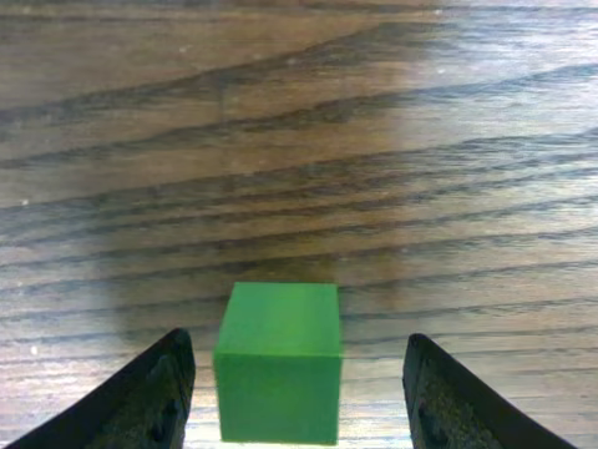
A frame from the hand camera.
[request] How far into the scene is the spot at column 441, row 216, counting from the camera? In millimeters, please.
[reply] The z-distance from the camera to the spot at column 441, row 216 is 95 millimeters.
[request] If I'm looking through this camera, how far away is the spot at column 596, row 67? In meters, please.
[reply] In this image, the depth of the spot at column 596, row 67 is roughly 0.082 meters.
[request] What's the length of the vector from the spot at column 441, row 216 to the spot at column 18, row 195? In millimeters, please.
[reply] The spot at column 18, row 195 lies at a distance from the spot at column 441, row 216 of about 99 millimeters.
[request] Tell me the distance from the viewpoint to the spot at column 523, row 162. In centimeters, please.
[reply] Seen from the camera, the spot at column 523, row 162 lies at a depth of 8.9 centimeters.
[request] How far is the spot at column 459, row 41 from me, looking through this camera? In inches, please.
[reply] The camera is separated from the spot at column 459, row 41 by 3.2 inches.
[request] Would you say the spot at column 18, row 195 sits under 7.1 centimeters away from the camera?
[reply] no
